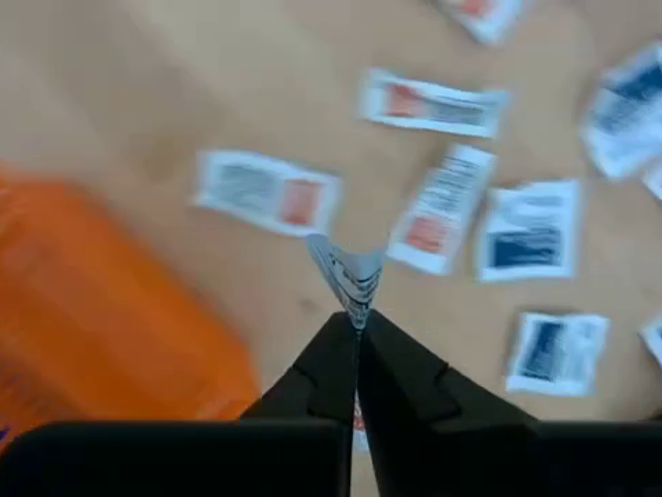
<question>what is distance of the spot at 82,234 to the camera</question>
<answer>18.4 centimeters</answer>
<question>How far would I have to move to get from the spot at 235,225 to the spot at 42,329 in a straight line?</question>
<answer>11.2 centimeters</answer>
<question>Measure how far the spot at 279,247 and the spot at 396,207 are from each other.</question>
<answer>6.0 centimeters</answer>
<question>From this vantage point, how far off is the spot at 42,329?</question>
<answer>21.5 centimeters</answer>
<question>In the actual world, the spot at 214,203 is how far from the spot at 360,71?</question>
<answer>8.8 centimeters</answer>
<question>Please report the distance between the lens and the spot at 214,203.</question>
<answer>20.7 centimeters</answer>
